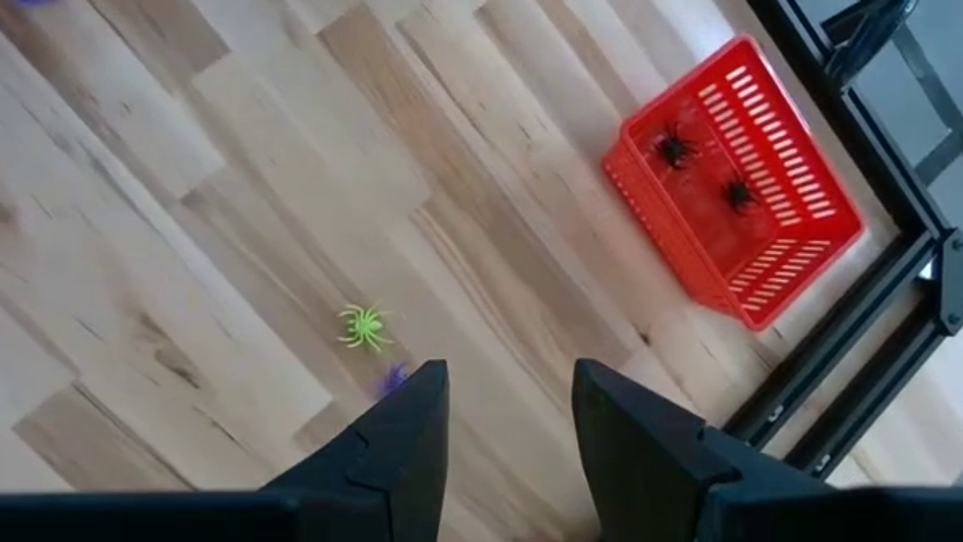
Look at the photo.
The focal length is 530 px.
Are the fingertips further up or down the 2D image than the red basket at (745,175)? down
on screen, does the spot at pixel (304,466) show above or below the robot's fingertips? below
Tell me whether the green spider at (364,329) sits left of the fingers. yep
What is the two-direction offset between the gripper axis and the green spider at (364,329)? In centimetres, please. 7.4 centimetres left, then 7.8 centimetres down
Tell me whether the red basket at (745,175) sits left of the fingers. nope
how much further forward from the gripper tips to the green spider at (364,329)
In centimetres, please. 19.6 centimetres
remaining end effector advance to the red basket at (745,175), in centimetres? 29.2 centimetres
